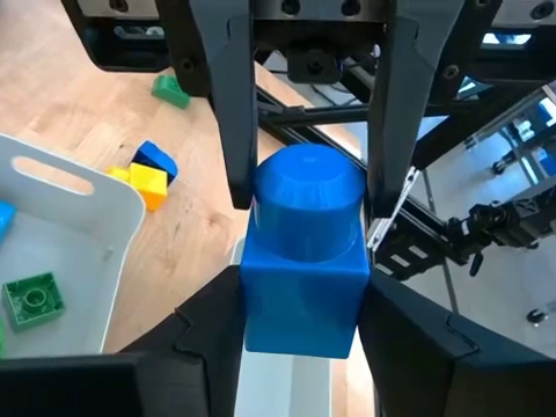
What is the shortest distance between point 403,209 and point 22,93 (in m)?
0.630

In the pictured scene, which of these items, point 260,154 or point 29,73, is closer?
point 29,73

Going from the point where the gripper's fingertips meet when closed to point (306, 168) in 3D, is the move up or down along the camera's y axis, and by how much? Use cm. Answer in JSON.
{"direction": "up", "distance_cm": 3.0}

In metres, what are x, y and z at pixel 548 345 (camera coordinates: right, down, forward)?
(2.054, 1.045, 2.888)

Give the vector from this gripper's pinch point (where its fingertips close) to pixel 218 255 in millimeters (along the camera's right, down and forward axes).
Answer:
(-72, 32, 303)

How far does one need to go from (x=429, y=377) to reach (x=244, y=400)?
1.034 feet

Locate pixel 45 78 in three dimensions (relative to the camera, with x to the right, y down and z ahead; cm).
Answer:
(-25.0, -14.0, 39.2)

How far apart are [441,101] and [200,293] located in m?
0.113

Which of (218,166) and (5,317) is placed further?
(218,166)

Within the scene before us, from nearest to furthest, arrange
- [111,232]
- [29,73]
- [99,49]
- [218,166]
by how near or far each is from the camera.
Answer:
1. [99,49]
2. [111,232]
3. [29,73]
4. [218,166]

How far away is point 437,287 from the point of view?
94.78 inches

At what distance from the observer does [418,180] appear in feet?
10.554

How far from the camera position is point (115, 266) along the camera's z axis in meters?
0.291

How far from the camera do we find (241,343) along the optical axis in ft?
0.292

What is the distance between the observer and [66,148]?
0.365 meters

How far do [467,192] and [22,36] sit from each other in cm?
384.3

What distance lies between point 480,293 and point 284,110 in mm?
2656

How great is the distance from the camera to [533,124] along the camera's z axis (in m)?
4.069

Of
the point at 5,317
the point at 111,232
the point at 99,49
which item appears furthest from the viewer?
the point at 111,232

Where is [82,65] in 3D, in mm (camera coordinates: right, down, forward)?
(-231, -169, 434)

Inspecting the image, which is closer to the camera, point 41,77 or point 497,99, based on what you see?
point 41,77

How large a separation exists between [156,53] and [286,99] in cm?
54.5

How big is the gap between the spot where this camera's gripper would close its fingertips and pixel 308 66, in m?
0.086

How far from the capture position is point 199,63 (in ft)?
0.436

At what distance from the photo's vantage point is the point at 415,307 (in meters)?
0.077

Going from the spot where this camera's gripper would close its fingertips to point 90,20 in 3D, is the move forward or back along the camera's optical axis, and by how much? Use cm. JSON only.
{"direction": "forward", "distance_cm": 2.7}

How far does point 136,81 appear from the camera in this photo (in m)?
0.478
